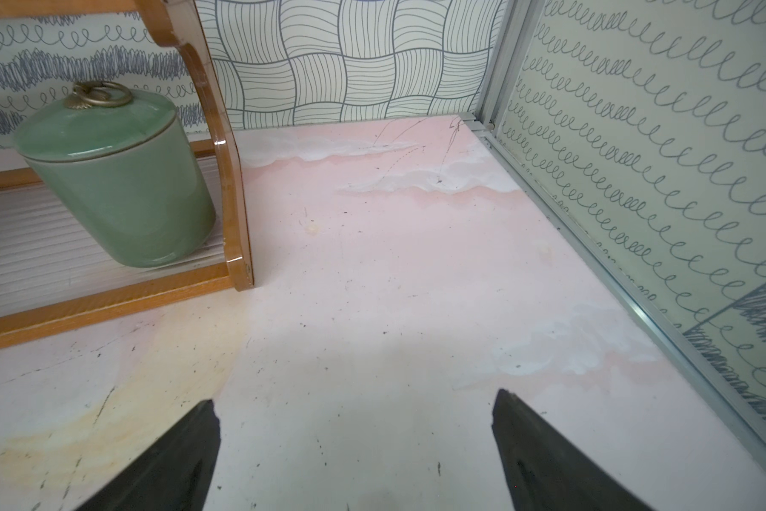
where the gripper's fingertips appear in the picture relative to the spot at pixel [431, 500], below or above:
above
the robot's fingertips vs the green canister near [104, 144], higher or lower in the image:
lower
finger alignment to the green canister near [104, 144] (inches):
5.1 left and 2.7 up
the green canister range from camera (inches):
5.7
